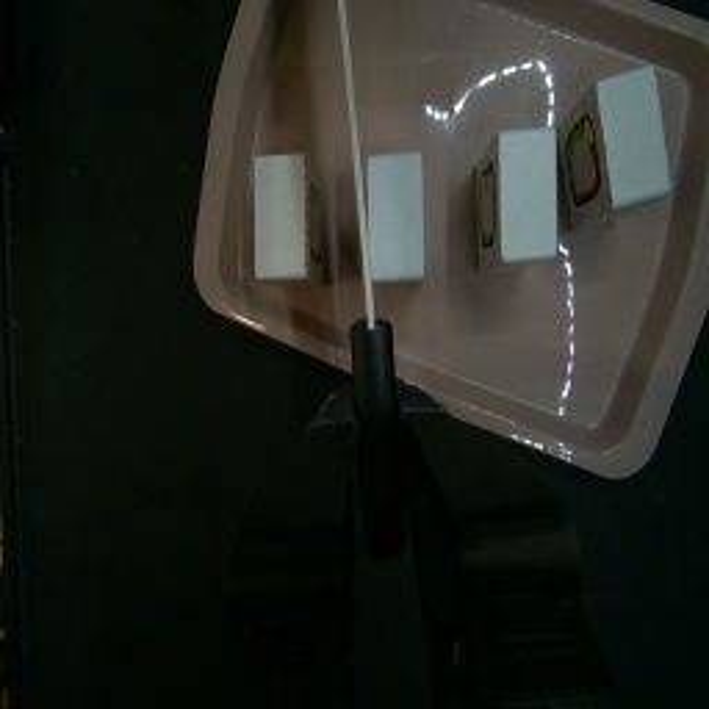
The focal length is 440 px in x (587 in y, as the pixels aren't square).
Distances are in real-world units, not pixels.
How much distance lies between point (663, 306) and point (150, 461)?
0.25 m

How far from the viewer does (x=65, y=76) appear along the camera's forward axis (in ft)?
0.73

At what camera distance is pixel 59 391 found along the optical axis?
0.737 ft

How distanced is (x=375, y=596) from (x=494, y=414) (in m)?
0.09

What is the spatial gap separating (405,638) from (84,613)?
0.547ft

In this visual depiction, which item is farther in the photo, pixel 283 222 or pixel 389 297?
pixel 389 297

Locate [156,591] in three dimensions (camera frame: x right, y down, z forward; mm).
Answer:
(-101, 91, 221)

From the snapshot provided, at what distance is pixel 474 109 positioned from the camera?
20.2 cm

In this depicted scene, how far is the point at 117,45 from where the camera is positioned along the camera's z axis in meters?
0.22

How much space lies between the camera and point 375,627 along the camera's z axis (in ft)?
0.71

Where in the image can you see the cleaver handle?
(378, 416)

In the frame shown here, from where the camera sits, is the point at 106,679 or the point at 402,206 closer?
the point at 402,206

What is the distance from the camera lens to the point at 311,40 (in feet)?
0.68

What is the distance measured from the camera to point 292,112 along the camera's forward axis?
209 millimetres

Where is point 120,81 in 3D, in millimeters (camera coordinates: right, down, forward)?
(-120, -106, 222)

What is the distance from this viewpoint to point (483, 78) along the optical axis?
0.20 metres

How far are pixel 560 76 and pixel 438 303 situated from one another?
0.316 ft
